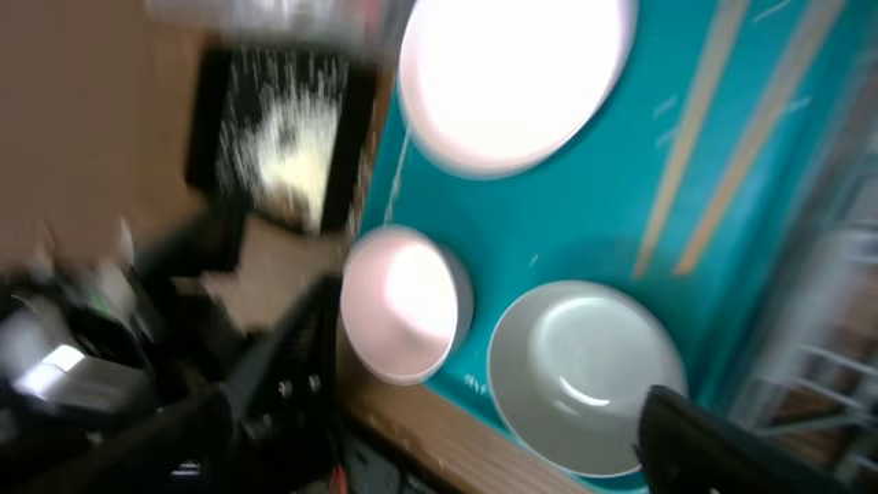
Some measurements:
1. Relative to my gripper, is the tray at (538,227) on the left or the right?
Hmm, right.
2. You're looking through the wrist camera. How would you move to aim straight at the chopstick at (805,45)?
Adjust 20.2 cm right and 7.0 cm up.
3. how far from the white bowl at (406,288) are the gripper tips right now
Something like 30.2 cm.
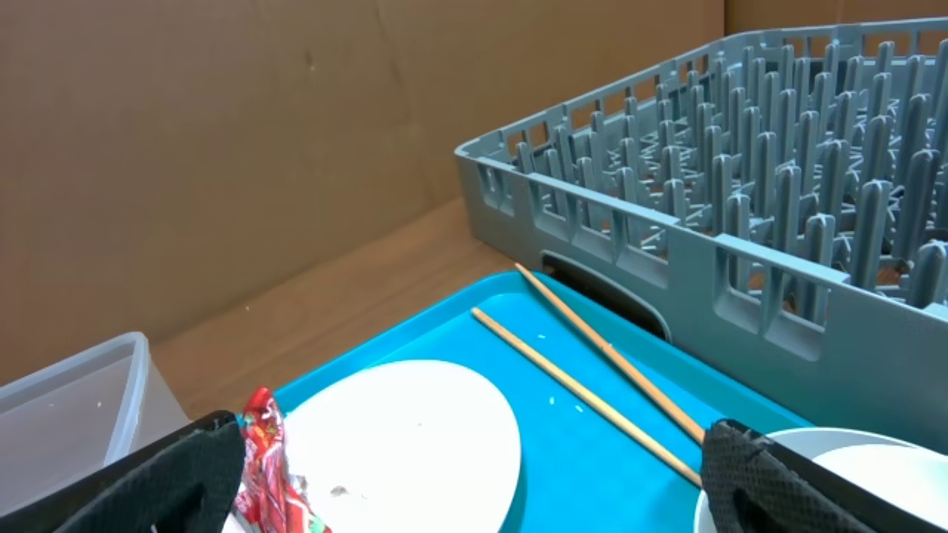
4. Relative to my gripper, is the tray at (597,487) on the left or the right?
Hmm, right.
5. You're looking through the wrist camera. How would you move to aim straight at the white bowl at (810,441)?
Adjust 14.9 cm right and 9.0 cm down.
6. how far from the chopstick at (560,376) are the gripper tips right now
Something like 24.9 cm.
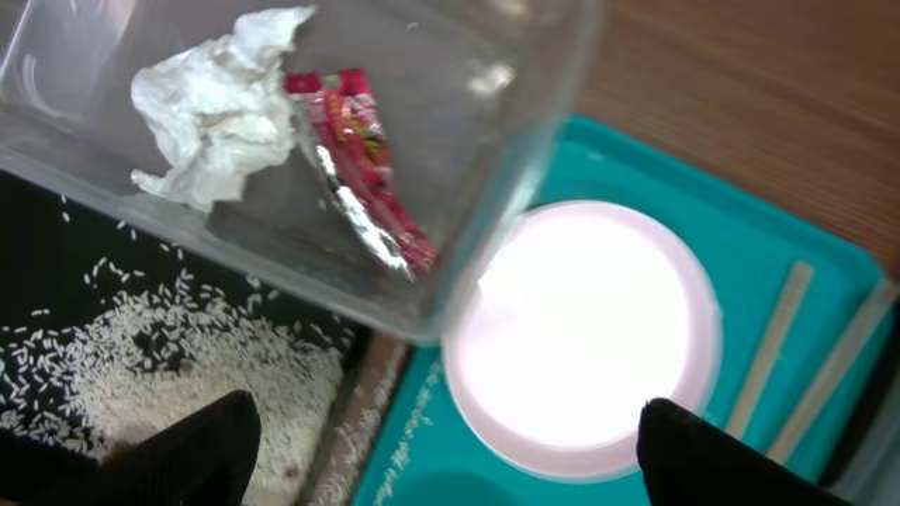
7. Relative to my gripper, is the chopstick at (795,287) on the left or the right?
Hmm, right.
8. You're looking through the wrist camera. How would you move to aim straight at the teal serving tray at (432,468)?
Adjust 1.2 cm left and 20.2 cm down.
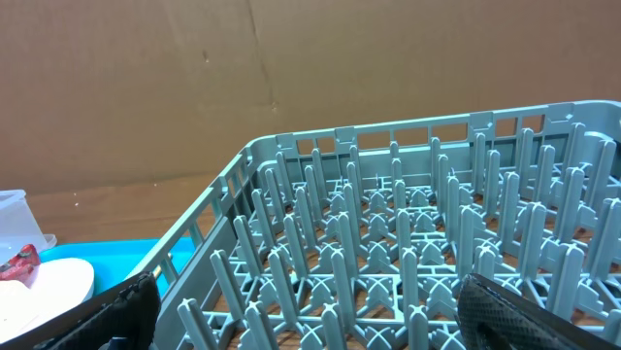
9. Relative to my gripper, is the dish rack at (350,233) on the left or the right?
Hmm, right.
